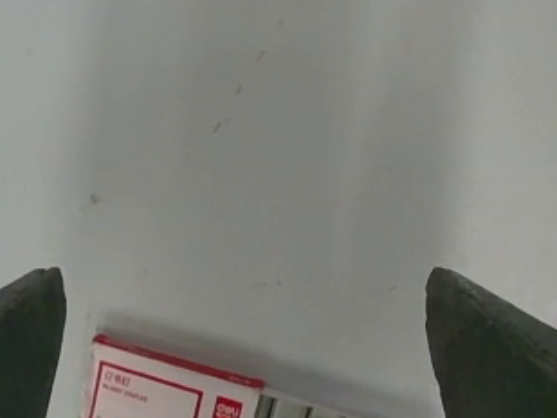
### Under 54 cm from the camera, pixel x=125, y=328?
yes

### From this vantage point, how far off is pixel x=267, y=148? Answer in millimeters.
approx. 261 mm

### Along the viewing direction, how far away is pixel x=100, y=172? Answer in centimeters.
approx. 27.5 cm

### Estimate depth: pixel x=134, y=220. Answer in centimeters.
approx. 27.2 cm

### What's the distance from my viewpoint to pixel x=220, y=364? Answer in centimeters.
approx. 26.3 cm

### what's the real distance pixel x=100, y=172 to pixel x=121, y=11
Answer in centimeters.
approx. 6.4 cm

